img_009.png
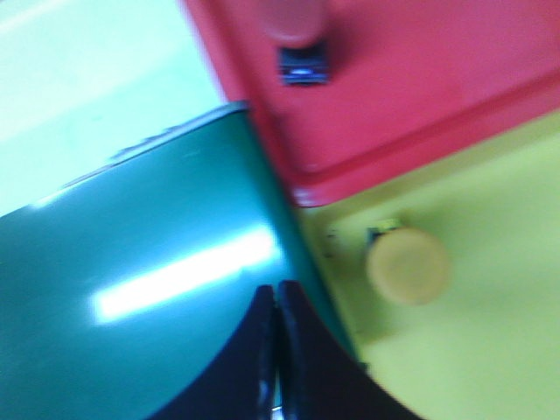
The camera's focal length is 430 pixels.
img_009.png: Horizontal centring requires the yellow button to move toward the left.
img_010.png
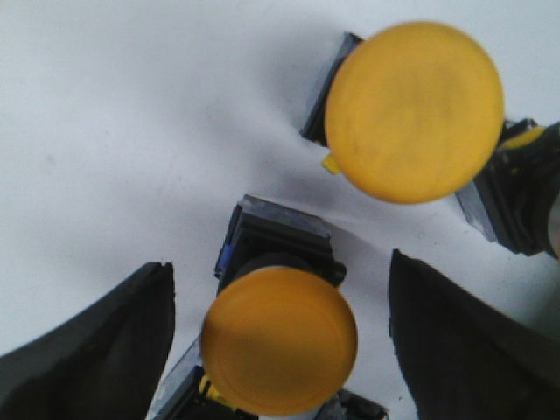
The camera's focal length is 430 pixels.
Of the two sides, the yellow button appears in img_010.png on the right.
